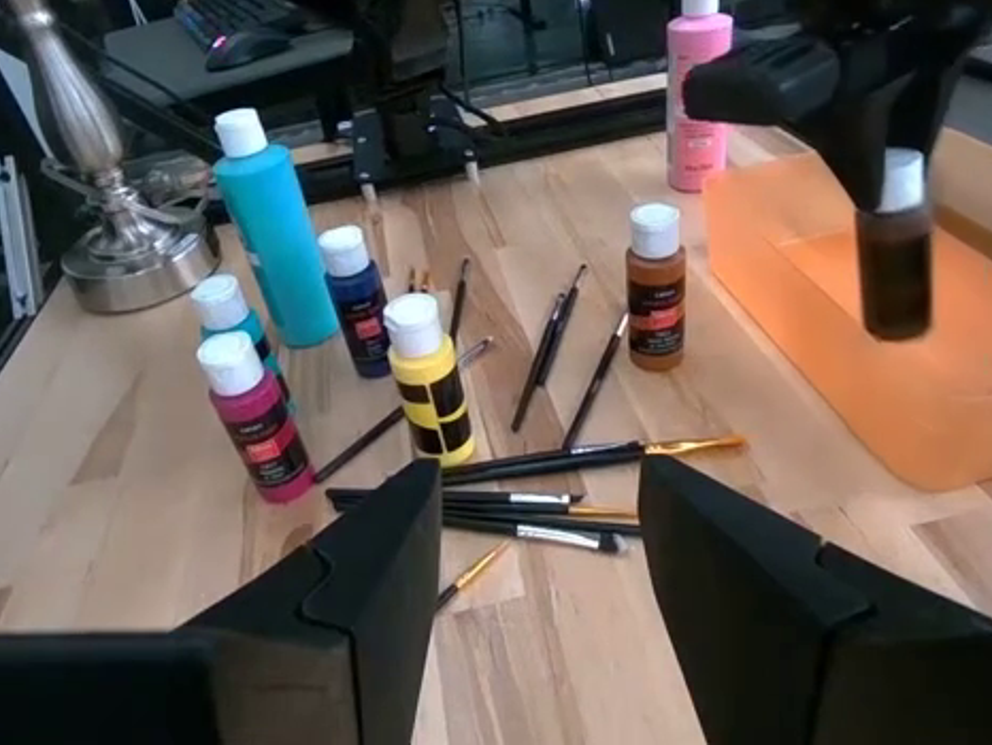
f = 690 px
To slide the brown bottle @ (654, 262) horizontally in the image until it touches the pink-red bottle @ (248, 394), which way does the brown bottle @ (654, 262) move, left or right?
left
If the photo is flipped horizontally, on which side of the pink-red bottle @ (248, 394) would the brown bottle @ (654, 262) appear: right or left?
left
Treating the image as a 2D array with row 0 at the bottom, is the brown bottle @ (654, 262) in a higher-numbered row than the pink-red bottle @ (248, 394)?
yes
Sweeping your gaze up the frame from its lower edge, which would you notice first, the brown bottle @ (654, 262) or the pink-red bottle @ (248, 394)?
the pink-red bottle
